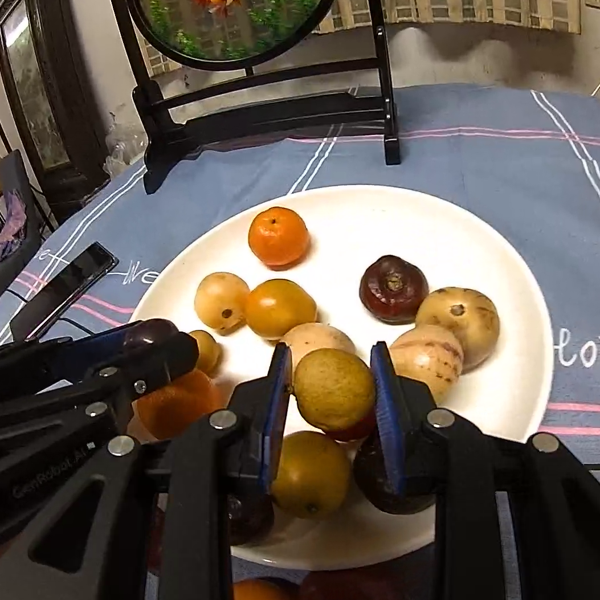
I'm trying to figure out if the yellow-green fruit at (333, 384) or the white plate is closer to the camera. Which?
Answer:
The yellow-green fruit
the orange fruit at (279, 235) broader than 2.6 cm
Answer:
Yes
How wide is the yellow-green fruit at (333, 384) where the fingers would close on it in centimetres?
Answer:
2.4 cm
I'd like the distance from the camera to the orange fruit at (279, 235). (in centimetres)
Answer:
24.2 cm
